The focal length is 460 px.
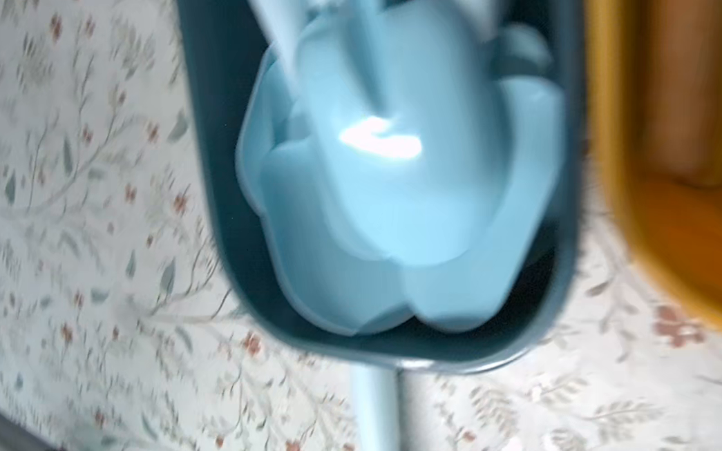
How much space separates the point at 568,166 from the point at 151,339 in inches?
14.50

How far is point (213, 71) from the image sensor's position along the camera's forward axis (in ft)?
0.736

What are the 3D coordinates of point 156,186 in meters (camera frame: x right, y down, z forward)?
(-0.141, -0.026, 0.369)

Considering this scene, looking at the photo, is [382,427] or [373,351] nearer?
[373,351]

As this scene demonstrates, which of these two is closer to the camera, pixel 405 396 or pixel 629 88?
pixel 629 88

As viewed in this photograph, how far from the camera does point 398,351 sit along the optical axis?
17.7 centimetres

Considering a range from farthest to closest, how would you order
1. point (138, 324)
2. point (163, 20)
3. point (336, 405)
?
1. point (138, 324)
2. point (163, 20)
3. point (336, 405)

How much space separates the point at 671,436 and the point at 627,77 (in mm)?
147

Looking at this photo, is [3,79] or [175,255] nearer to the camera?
[175,255]

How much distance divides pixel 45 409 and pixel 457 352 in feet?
1.755

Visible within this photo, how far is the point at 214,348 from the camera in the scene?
358 mm

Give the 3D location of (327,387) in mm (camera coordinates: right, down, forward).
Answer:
(-18, 94, 294)

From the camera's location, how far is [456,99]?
0.152 m

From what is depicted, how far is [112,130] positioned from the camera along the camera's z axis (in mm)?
391

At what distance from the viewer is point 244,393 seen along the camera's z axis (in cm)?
34.5

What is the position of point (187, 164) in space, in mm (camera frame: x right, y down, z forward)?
(-112, -38, 344)

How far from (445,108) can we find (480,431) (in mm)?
161

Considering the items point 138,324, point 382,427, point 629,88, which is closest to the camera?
point 629,88

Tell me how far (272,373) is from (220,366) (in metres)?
0.054

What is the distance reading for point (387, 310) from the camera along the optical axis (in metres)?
0.190

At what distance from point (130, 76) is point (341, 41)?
0.836 feet

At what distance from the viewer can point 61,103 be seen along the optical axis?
1.405 feet

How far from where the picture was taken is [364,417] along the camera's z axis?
0.245 metres
